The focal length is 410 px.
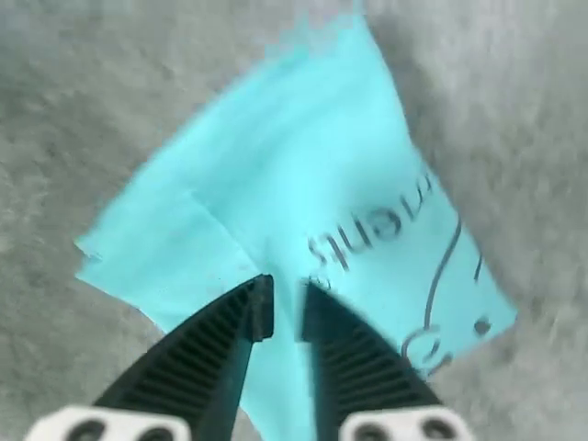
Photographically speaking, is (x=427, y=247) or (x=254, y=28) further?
(x=427, y=247)

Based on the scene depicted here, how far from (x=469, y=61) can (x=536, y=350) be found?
158 millimetres

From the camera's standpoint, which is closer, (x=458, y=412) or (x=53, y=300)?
(x=53, y=300)

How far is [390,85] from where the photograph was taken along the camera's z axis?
17.4 cm

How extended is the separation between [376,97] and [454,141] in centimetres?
4.1

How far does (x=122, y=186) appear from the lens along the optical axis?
0.19 metres

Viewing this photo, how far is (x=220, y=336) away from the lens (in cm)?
10.3

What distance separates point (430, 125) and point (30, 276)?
206 millimetres

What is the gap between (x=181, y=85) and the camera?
17.5 centimetres

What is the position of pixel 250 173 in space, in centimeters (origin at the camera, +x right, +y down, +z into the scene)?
(-2.3, -2.1, 18.0)

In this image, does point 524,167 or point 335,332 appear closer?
point 335,332

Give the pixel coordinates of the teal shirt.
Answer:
[276, 175]

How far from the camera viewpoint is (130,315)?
217 mm

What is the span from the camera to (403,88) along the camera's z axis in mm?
177

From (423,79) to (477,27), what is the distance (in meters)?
0.03

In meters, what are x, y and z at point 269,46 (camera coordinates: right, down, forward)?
(-0.014, -0.072, 0.170)

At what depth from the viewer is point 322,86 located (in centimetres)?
17.4

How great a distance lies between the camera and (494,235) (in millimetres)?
202
